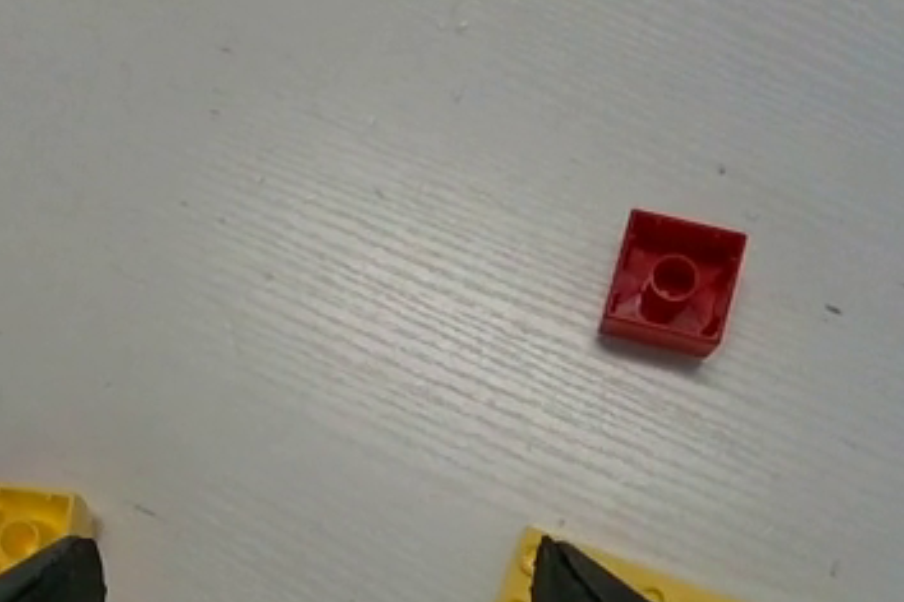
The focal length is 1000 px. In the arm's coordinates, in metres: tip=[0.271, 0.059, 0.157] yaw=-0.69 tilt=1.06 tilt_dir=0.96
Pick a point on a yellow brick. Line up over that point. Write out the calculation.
Yellow brick: pixel (14, 524)
Spot straight below the gripper: (402, 589)
Offset right in the picture ≈ -0.111 m
Offset up in the picture ≈ 0.017 m
Picture right, in the arm's axes = (cos(yaw), sin(yaw)) = (cos(-0.69), sin(-0.69)) = (0.771, -0.637)
Picture up, in the arm's axes = (-sin(yaw), cos(yaw)) = (0.637, 0.771)
Move = offset right * picture right + offset up * picture up = -0.111 * (0.771, -0.637) + 0.017 * (0.637, 0.771) = (-0.075, 0.084) m
Target = tip + move = (0.271, 0.059) + (-0.075, 0.084) = (0.196, 0.143) m
Length of the move = sqrt((-0.075)^2 + 0.084^2) = 0.113 m
Already lined up (within 0.02 m)? 0.113 >= 0.02, so no
